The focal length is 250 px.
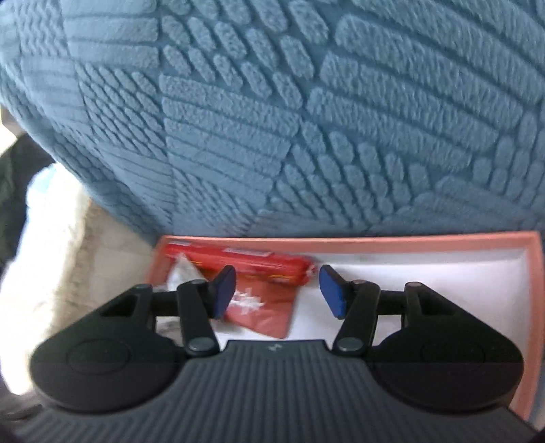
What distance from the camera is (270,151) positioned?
109 mm

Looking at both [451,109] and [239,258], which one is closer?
[451,109]

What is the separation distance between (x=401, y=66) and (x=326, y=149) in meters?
0.05

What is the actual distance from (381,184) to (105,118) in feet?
0.49

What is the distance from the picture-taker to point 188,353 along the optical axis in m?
0.05

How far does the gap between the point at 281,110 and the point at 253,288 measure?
11.9cm

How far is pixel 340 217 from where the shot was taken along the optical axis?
13.3 centimetres

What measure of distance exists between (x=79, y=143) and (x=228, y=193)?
12.6 cm

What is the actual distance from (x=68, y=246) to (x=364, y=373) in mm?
243

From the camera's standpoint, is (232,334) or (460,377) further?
(232,334)

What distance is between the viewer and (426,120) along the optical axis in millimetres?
69

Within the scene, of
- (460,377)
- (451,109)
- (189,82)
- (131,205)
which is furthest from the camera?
(131,205)

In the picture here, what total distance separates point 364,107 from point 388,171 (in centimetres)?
3.2

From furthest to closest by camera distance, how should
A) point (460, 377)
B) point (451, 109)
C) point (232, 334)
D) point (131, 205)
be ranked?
point (131, 205), point (232, 334), point (451, 109), point (460, 377)

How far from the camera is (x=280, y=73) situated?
2.91 inches

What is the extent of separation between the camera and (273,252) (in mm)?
162

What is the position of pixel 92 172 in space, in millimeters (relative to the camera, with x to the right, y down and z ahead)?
(-153, -33, 169)

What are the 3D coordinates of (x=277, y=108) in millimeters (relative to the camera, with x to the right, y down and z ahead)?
(1, -38, 87)

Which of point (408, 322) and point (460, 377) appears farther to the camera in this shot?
point (408, 322)

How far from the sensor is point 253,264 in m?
0.16

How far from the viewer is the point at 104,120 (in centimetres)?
11.7

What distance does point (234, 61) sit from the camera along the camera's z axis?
0.242ft

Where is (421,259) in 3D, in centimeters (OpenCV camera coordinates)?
(7.7, 2.5, 11.6)
